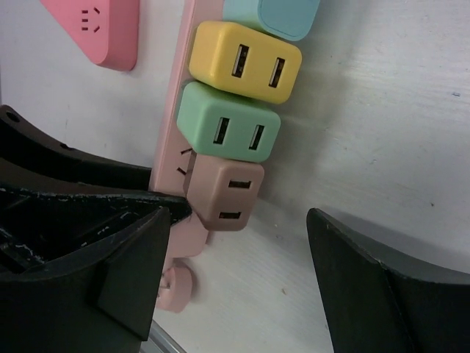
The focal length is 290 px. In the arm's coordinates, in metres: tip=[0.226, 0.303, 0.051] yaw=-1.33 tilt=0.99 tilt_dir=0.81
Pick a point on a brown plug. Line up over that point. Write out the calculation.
Brown plug: pixel (224, 193)
Going straight down, the gripper lands at: (238, 215)
Offset right in the image ~ 0.001 m
Offset up in the image ~ 0.013 m
Image right, in the arm's axes = (cos(yaw), sin(yaw)) = (cos(-1.33), sin(-1.33)) = (0.238, -0.971)
Image up, in the arm's axes = (-sin(yaw), cos(yaw)) = (0.971, 0.238)
Move = offset right * image right + offset up * image up = 0.001 * (0.238, -0.971) + 0.013 * (0.971, 0.238) = (0.013, 0.002) m
New position = tip + move = (0.226, 0.303) + (0.013, 0.002) = (0.239, 0.305) m
Length of the move = sqrt(0.013**2 + 0.002**2) = 0.013 m
Already lined up (within 0.02 m)? 0.013 < 0.02, so yes
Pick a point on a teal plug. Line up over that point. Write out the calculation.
Teal plug: pixel (272, 13)
Going straight down, the gripper lands at: (238, 215)
Offset right in the image ~ 0.026 m
Offset up in the image ~ 0.089 m
Image right, in the arm's axes = (cos(yaw), sin(yaw)) = (cos(-1.33), sin(-1.33)) = (0.238, -0.971)
Image up, in the arm's axes = (-sin(yaw), cos(yaw)) = (0.971, 0.238)
Move = offset right * image right + offset up * image up = 0.026 * (0.238, -0.971) + 0.089 * (0.971, 0.238) = (0.093, -0.004) m
New position = tip + move = (0.226, 0.303) + (0.093, -0.004) = (0.319, 0.299) m
Length of the move = sqrt(0.093**2 + (-0.004)**2) = 0.093 m
Already lined up (within 0.02 m)? 0.093 >= 0.02, so no
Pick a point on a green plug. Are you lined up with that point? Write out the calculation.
Green plug: pixel (231, 132)
Going straight down, the gripper lands at: (238, 215)
Offset right in the image ~ 0.009 m (as if seen from straight overhead; perspective puts the point's pixel left of the landing spot)
Offset up in the image ~ 0.041 m
Image right, in the arm's axes = (cos(yaw), sin(yaw)) = (cos(-1.33), sin(-1.33)) = (0.238, -0.971)
Image up, in the arm's axes = (-sin(yaw), cos(yaw)) = (0.971, 0.238)
Move = offset right * image right + offset up * image up = 0.009 * (0.238, -0.971) + 0.041 * (0.971, 0.238) = (0.042, 0.001) m
New position = tip + move = (0.226, 0.303) + (0.042, 0.001) = (0.268, 0.304) m
Length of the move = sqrt(0.042**2 + 0.001**2) = 0.042 m
Lined up (within 0.02 m)? 0.042 >= 0.02, so no
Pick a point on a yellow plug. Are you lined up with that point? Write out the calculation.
Yellow plug: pixel (246, 65)
Going straight down, the gripper lands at: (238, 215)
Offset right in the image ~ 0.019 m
Offset up in the image ~ 0.068 m
Image right, in the arm's axes = (cos(yaw), sin(yaw)) = (cos(-1.33), sin(-1.33)) = (0.238, -0.971)
Image up, in the arm's axes = (-sin(yaw), cos(yaw)) = (0.971, 0.238)
Move = offset right * image right + offset up * image up = 0.019 * (0.238, -0.971) + 0.068 * (0.971, 0.238) = (0.071, -0.002) m
New position = tip + move = (0.226, 0.303) + (0.071, -0.002) = (0.297, 0.301) m
Length of the move = sqrt(0.071**2 + (-0.002)**2) = 0.071 m
Lined up (within 0.02 m)? 0.071 >= 0.02, so no
